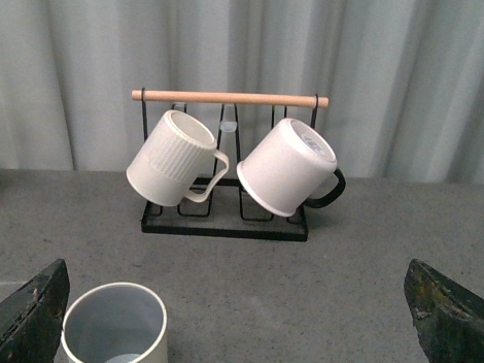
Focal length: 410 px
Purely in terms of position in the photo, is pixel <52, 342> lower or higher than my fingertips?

Lower.

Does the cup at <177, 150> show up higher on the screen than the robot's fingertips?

Yes.

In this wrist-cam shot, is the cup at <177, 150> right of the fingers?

No.

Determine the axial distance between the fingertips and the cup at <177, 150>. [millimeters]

356 millimeters.

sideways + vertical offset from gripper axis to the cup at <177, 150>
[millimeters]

30 millimeters to the left, 142 millimeters down.

